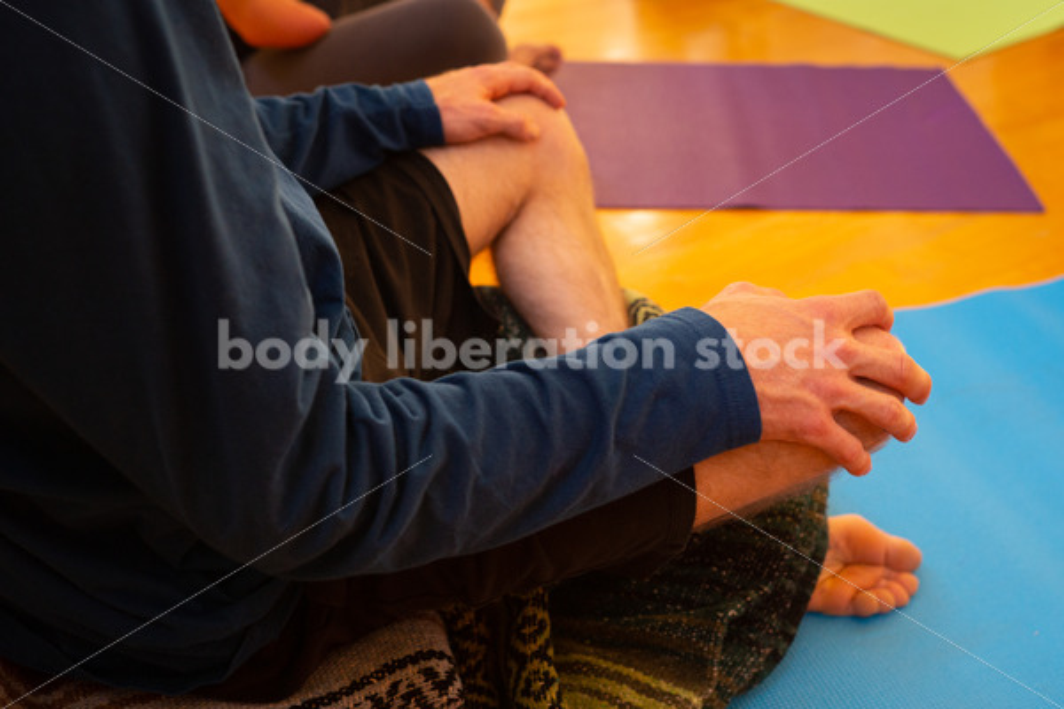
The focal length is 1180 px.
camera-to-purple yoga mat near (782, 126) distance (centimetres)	231
